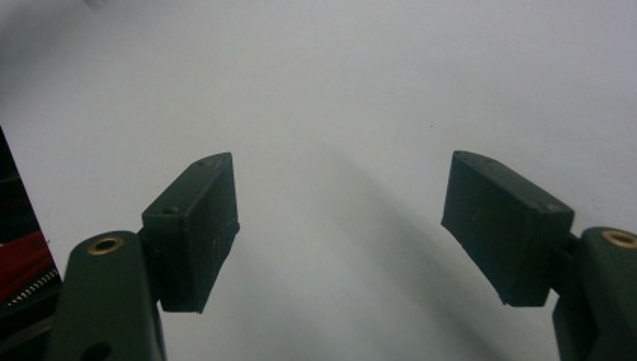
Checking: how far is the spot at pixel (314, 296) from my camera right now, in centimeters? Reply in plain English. The spot at pixel (314, 296) has a depth from the camera of 13.8 centimeters.
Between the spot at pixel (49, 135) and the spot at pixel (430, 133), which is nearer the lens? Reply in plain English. Measured from the camera, the closer of the spot at pixel (430, 133) and the spot at pixel (49, 135) is the spot at pixel (430, 133).
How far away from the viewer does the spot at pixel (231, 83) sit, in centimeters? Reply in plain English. The range from the camera to the spot at pixel (231, 83) is 21.3 centimeters.
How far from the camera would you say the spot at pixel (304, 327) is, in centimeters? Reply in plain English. Seen from the camera, the spot at pixel (304, 327) lies at a depth of 13.4 centimeters.
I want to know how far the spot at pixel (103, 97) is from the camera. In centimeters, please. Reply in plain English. The camera is separated from the spot at pixel (103, 97) by 24.6 centimeters.
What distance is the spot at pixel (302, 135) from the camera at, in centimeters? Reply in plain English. The depth at the spot at pixel (302, 135) is 17.9 centimeters.
